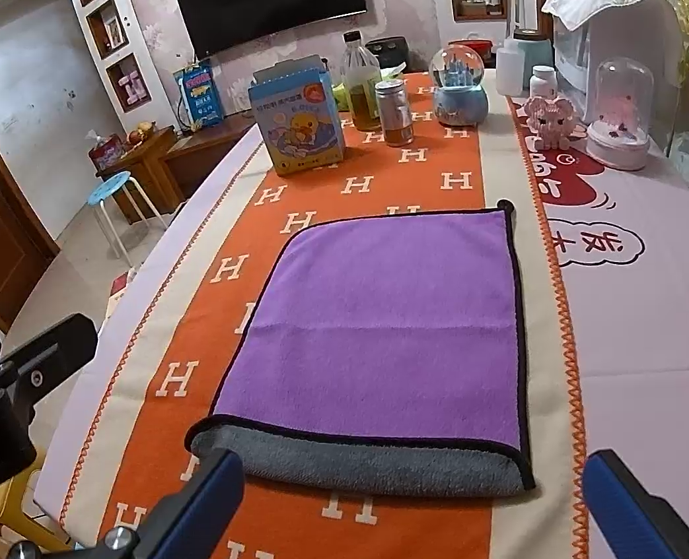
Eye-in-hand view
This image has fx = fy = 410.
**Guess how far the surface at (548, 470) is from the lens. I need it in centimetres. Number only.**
25.1

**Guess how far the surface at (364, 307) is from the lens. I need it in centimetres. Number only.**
41.8

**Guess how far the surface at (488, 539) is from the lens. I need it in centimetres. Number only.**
22.9

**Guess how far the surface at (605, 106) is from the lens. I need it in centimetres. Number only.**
48.8

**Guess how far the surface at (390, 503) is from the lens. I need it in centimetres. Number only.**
27.1

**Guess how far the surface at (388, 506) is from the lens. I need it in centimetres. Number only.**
27.0

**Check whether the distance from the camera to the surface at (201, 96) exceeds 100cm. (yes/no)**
yes

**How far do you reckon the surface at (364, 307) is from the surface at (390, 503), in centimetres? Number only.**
20.4

